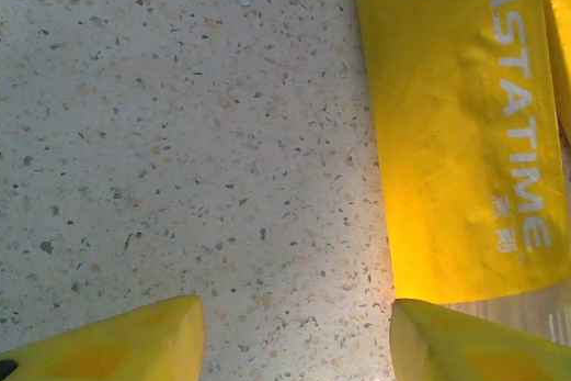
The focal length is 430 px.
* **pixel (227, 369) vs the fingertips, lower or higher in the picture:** lower
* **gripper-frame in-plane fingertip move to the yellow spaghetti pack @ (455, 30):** 6.4 centimeters right; 4.3 centimeters up
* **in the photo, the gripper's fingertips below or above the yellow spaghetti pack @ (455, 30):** below
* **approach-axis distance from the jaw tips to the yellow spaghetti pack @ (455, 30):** 11.2 centimeters
